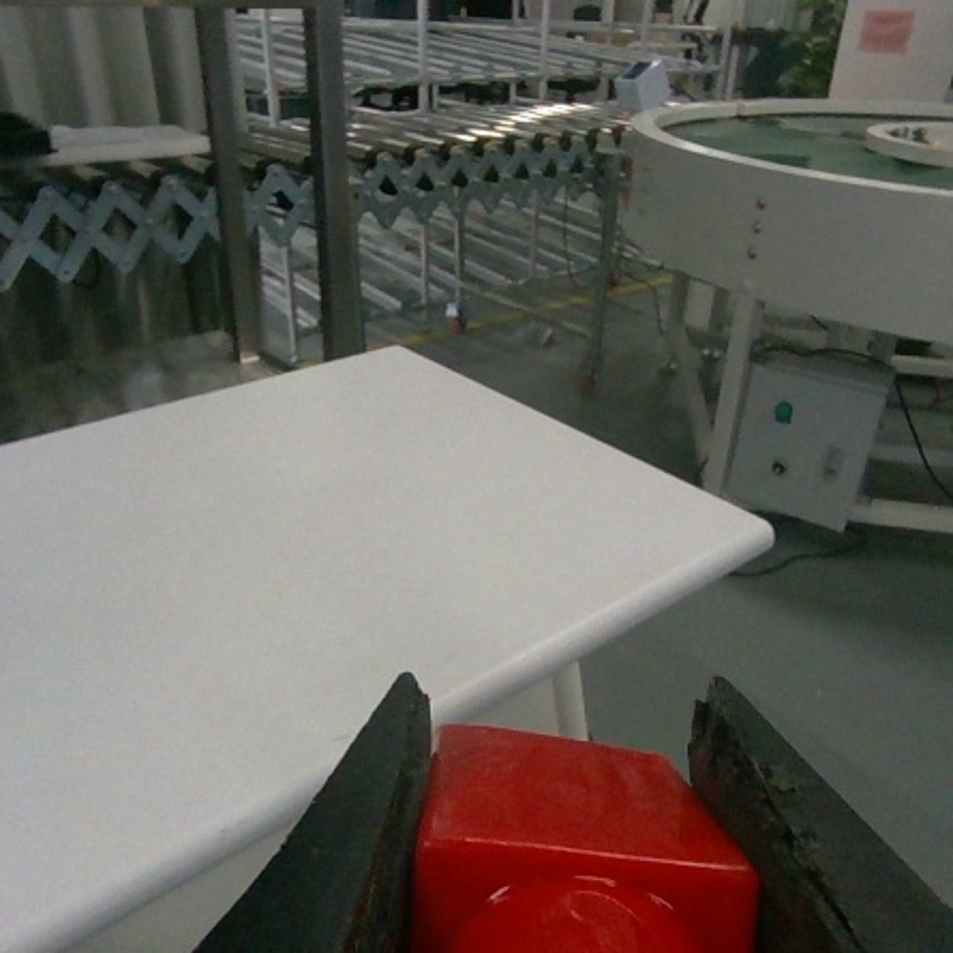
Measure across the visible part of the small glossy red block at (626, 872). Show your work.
Real span ≈ 3.1 cm
Edges: (417, 865), (757, 878)
Span in pixels = √((757 - 417)² + (878 - 865)²) = 340 px
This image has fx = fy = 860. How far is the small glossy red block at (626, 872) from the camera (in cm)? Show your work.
Depth = focal length · real span / span in pixels = 860 · 3.1 / 340 = 7.8 cm
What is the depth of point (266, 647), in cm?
51.3
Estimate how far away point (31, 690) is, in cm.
47.8
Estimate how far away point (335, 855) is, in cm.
6.9
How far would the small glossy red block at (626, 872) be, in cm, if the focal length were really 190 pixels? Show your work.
Depth = focal length · real span / span in pixels = 190 · 3.1 / 340 = 1.7 cm
